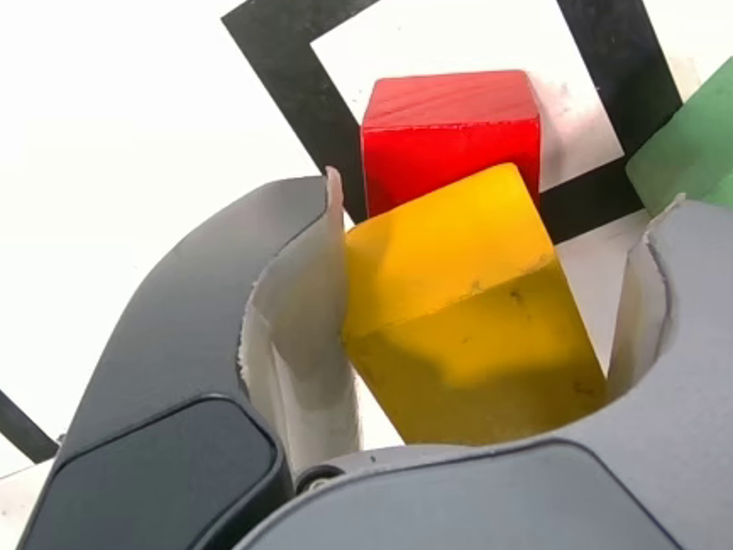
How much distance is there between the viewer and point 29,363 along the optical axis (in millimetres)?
256

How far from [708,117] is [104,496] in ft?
0.521

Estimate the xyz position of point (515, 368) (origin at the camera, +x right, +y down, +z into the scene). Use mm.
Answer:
(25, 16, 115)

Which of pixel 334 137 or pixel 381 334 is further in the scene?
pixel 334 137

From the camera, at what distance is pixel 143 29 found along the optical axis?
18.1 centimetres

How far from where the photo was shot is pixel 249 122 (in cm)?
19.2

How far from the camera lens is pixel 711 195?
0.481 feet

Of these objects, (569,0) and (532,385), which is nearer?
(532,385)

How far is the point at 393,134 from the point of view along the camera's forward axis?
147 mm

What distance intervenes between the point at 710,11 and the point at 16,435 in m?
0.296

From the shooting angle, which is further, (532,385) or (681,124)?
(681,124)

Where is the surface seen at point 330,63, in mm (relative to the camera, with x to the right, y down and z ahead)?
(-10, -59, 180)

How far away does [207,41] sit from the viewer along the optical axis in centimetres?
18.1

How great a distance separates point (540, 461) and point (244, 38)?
153mm

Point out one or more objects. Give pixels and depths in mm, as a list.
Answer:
- yellow cube [461, 305]: 111 mm
- red cube [451, 136]: 146 mm

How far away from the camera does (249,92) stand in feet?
0.614

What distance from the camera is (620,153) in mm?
185

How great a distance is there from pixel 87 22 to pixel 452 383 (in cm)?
14.6
